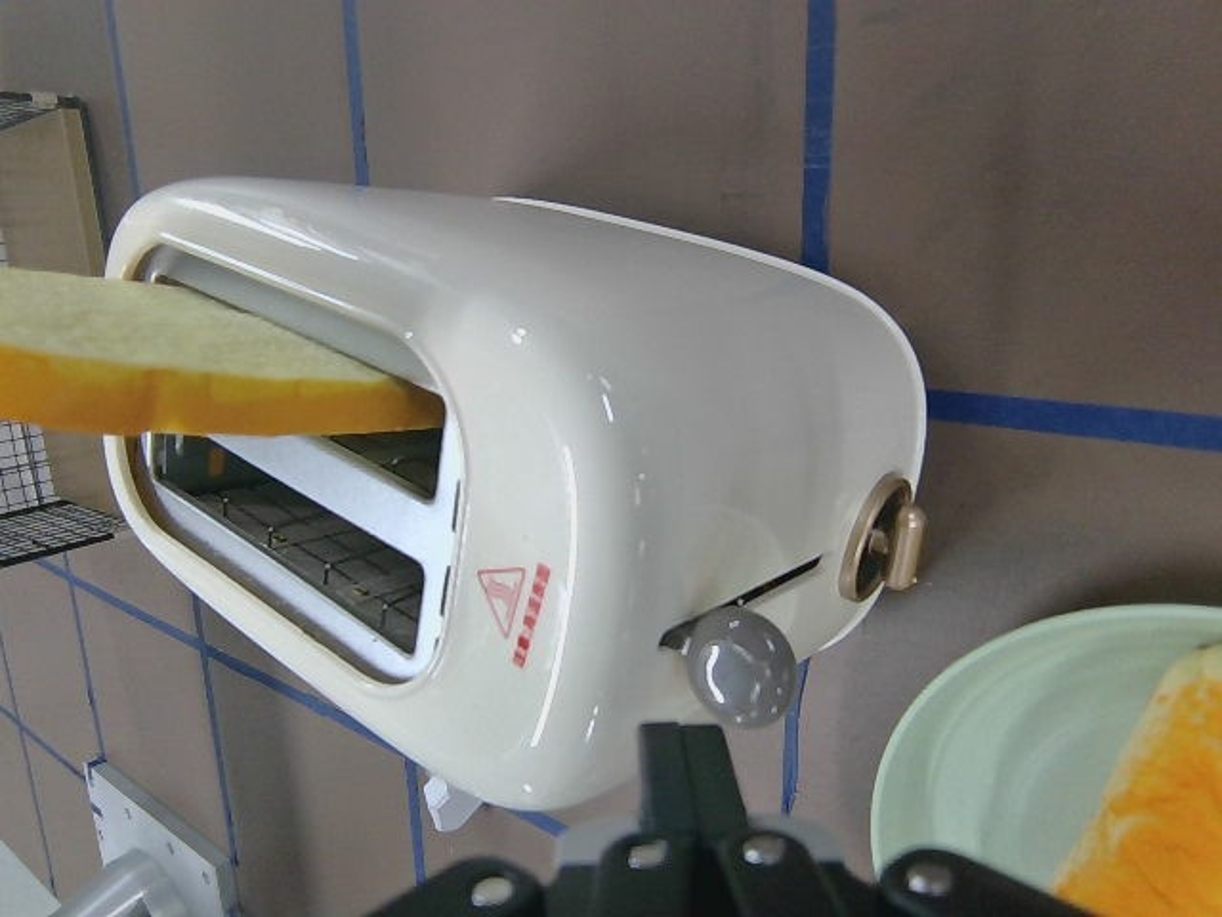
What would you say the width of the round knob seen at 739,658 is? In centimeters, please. 2.2
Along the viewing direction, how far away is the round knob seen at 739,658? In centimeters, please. 17.6
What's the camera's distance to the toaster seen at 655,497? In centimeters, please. 17.0
